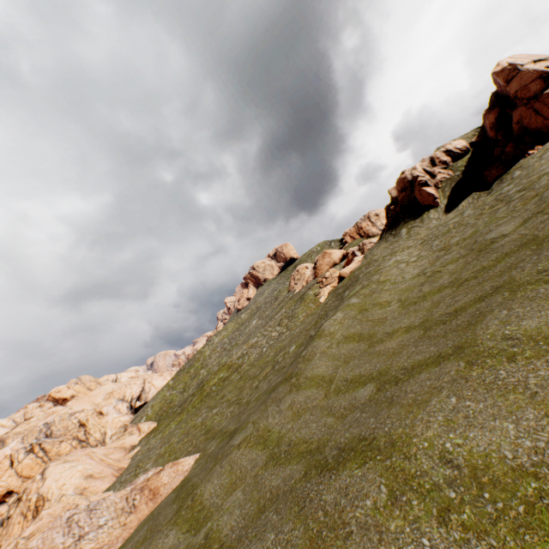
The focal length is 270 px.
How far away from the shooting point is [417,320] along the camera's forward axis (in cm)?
1125

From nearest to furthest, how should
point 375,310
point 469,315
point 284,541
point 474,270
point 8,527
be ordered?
point 284,541 < point 469,315 < point 474,270 < point 375,310 < point 8,527

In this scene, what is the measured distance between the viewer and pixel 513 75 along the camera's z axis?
70.1ft

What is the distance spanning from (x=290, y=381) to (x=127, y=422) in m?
77.3

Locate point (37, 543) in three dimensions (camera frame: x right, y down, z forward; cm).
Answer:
(-1048, 1189, 1213)

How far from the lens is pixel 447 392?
17.1 feet

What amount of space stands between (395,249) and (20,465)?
8043cm

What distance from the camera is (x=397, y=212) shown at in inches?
1256

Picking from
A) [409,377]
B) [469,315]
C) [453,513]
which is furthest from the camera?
[469,315]

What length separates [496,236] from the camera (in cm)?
1314

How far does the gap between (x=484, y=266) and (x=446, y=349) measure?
6136mm

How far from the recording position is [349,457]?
554 centimetres

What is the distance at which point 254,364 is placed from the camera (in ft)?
122

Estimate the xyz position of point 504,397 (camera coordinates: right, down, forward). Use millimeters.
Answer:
(3691, 1972, 4398)

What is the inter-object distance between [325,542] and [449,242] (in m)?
19.0

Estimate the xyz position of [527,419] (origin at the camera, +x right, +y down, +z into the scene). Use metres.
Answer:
(3.56, 2.05, 3.87)

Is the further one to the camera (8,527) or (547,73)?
(8,527)

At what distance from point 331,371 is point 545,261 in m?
8.22

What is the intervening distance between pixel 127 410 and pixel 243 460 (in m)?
82.2

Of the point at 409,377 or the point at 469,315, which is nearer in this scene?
the point at 409,377

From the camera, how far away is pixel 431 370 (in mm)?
6637

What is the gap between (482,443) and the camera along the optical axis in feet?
12.9

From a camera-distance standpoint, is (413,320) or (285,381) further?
(285,381)
